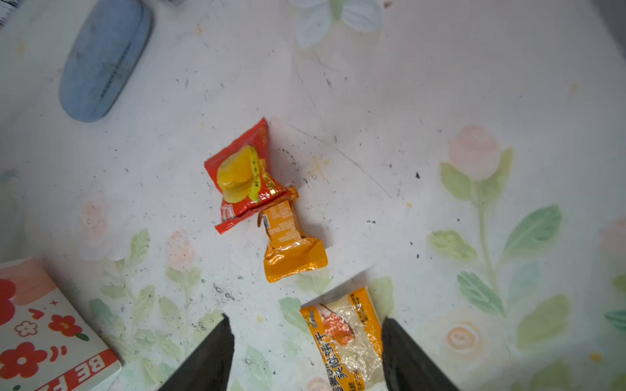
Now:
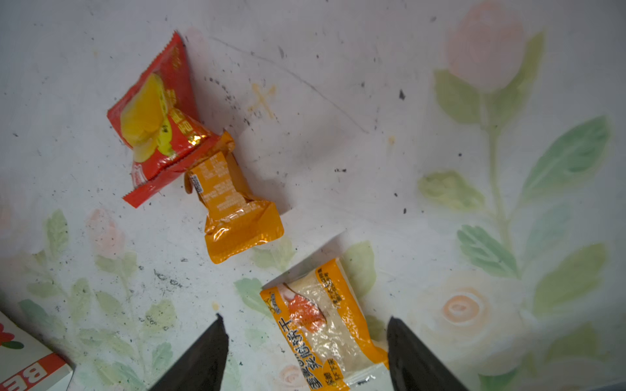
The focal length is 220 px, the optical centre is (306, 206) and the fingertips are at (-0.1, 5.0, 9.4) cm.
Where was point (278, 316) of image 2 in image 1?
[315, 330]
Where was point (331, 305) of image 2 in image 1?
[359, 323]
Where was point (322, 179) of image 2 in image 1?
[357, 226]
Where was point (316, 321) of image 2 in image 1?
[346, 336]
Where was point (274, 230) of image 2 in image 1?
[320, 260]
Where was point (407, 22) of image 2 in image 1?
[422, 131]
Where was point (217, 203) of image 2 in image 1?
[279, 237]
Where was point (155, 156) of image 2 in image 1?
[245, 201]
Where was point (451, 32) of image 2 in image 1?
[451, 140]
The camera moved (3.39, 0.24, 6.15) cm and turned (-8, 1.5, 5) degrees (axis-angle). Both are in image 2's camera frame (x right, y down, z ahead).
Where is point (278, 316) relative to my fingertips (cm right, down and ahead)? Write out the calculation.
In image 1: (315, 330)
Lens distortion: small
Corrected for the turn = (315, 330) rotated by (8, -1.5, -5) degrees = (318, 291)
Shift in x = 318 - 278 = 40 px
Pixels from centre = 318 - 306 = 12 px
Depth = (focal length × move right - pixels from centre × move ahead) / shift = (220 × 3.39 - 12 × 6.15) / 40 = (745.8 - 73.8) / 40 = 672 / 40 = 16.8 cm
Right of the camera ≈ -2.2 cm
Down from the camera ≈ 7.8 cm
Offset = (right, down, depth) - fingertips = (-2.2, 7.8, 16.8) - (-0.1, 5.0, 9.4) = (-2.1, 2.8, 7.4) cm
If I closed now, would that point be between the fingertips? no
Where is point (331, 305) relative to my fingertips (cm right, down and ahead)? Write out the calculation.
In image 1: (359, 323)
Lens distortion: small
Corrected for the turn = (359, 323) rotated by (8, -1.5, -5) degrees = (358, 281)
Shift in x = 358 - 331 = 27 px
Pixels from centre = 358 - 306 = 52 px
Depth = (focal length × move right - pixels from centre × move ahead) / shift = (220 × 3.39 - 52 × 6.15) / 27 = (745.8 - 319.8) / 27 = 426 / 27 = 15.8 cm
Right of the camera ≈ 1.7 cm
Down from the camera ≈ 6.6 cm
Offset = (right, down, depth) - fingertips = (1.7, 6.6, 15.8) - (-0.1, 5.0, 9.4) = (1.8, 1.6, 6.4) cm
If I closed now, would that point be between the fingertips? no
